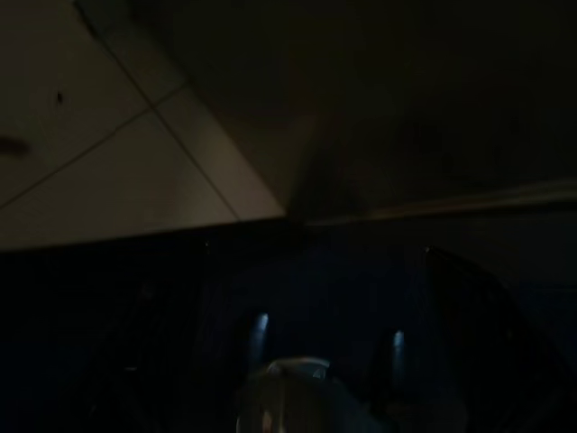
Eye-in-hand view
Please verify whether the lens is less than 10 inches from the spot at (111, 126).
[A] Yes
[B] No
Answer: [B] No
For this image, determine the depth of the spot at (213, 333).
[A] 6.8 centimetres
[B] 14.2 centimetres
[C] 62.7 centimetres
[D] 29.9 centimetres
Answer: [C] 62.7 centimetres
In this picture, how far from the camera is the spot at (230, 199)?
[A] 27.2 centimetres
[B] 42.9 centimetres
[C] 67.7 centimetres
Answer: [C] 67.7 centimetres
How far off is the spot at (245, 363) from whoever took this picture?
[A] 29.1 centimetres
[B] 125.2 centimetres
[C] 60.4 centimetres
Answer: [C] 60.4 centimetres
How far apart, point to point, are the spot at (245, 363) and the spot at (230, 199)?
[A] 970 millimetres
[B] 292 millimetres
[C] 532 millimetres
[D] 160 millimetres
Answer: [B] 292 millimetres
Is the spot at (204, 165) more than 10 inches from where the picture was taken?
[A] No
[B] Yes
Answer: [B] Yes
